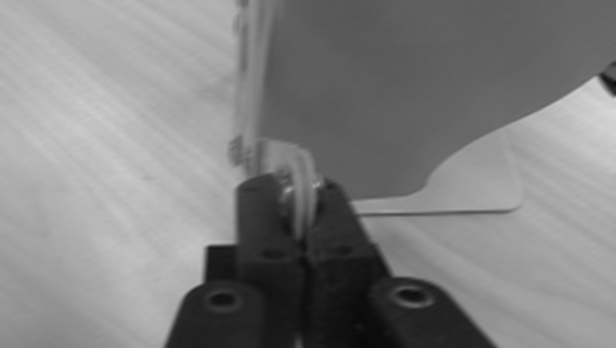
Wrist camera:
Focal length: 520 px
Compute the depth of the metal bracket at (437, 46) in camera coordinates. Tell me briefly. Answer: It's 12.2cm away.
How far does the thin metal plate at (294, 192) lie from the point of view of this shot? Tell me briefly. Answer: It's roughly 9.4cm from the lens.
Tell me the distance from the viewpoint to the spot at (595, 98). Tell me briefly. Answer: The depth is 30.5cm.
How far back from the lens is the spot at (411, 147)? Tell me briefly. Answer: Roughly 17.9cm.
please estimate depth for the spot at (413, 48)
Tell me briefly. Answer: Approximately 12.2cm.
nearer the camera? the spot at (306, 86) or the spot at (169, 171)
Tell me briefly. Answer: Closer: the spot at (306, 86)
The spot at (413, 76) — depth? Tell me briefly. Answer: Around 13.7cm.
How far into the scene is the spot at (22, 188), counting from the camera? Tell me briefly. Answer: Looks like 22.8cm.
